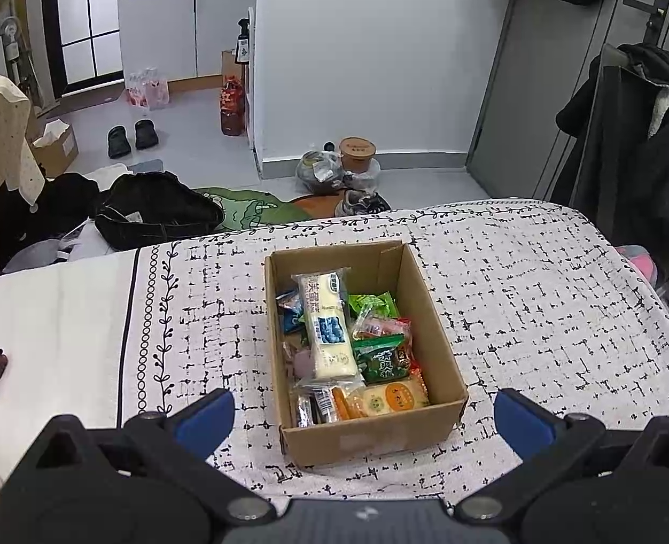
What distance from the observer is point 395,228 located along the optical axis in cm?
59.2

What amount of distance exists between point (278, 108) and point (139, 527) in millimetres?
1499

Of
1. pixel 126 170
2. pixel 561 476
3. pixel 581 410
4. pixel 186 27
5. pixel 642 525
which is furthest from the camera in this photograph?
pixel 186 27

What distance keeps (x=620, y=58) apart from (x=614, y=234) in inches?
14.30

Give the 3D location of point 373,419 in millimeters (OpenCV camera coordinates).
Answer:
(29, 112, 289)

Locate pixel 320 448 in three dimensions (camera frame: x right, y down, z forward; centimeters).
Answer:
(-1.4, 14.7, 31.0)

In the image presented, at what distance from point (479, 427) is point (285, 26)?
1321 mm

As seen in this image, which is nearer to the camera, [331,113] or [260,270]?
[260,270]

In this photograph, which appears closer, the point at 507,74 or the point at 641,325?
the point at 641,325

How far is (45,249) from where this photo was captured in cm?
103.5

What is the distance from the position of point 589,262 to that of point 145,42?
8.243ft

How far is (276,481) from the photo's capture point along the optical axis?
0.321 m

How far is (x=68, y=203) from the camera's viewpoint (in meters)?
1.163

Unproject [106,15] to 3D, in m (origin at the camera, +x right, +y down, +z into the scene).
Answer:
(-1.645, -1.823, 2.031)

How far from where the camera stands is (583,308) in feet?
1.587

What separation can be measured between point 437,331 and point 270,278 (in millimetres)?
171

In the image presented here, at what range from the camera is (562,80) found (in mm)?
1071

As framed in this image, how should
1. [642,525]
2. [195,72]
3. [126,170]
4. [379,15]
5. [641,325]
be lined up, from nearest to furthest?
1. [642,525]
2. [641,325]
3. [379,15]
4. [126,170]
5. [195,72]

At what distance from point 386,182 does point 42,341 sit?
1.373 meters

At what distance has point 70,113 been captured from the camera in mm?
2092

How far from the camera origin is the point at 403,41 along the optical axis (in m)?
1.277

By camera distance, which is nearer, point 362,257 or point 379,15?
point 362,257

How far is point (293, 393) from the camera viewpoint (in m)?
0.371
